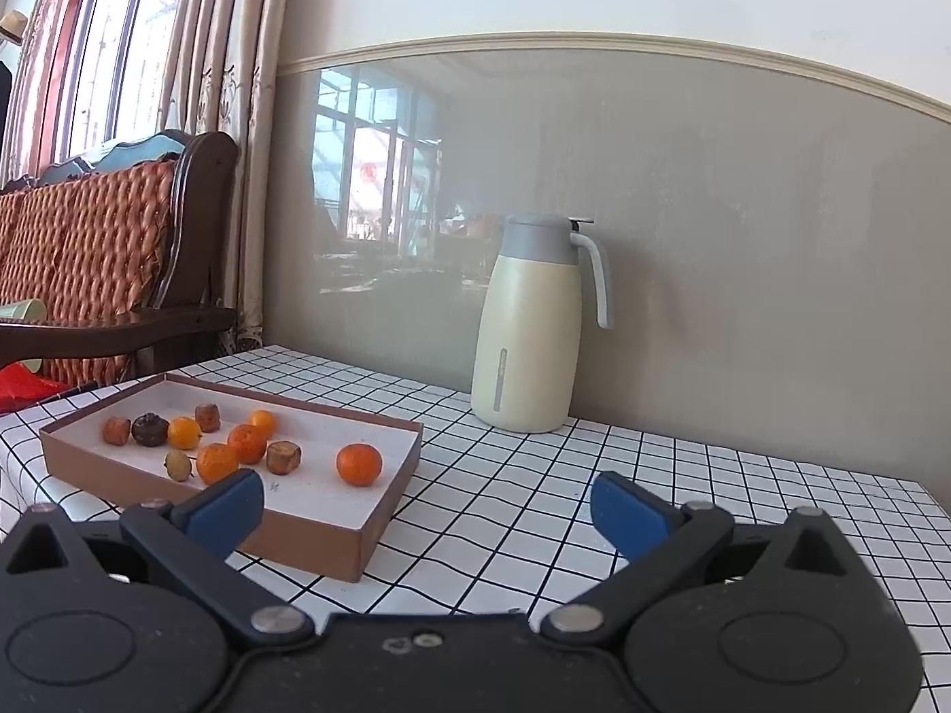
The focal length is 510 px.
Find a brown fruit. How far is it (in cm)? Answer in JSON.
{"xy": [284, 456], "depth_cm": 45.8}
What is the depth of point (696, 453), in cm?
58.9
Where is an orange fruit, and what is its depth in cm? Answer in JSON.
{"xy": [356, 462], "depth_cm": 45.3}
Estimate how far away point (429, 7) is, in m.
0.73
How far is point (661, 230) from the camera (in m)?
0.63
